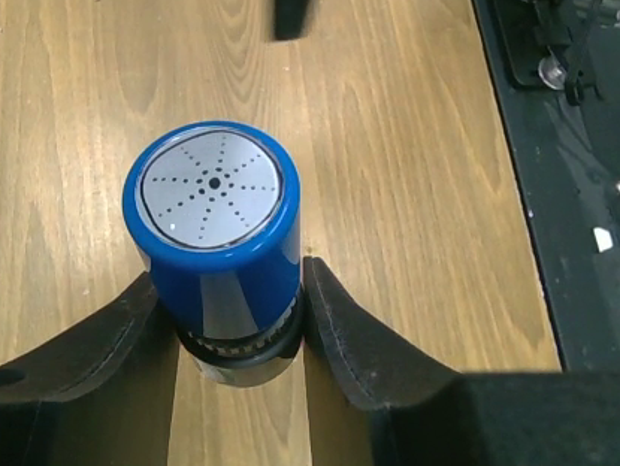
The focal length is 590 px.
what is distance of the surface at <302, 291> to the camera
Answer in cm. Answer in JSON. -> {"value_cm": 13}
Estimate depth: the surface at <280, 172>. Answer in cm. Answer in JSON. -> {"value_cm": 9}
what depth is the surface at <598, 233> at
Answer in cm. Answer in JSON. -> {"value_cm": 43}
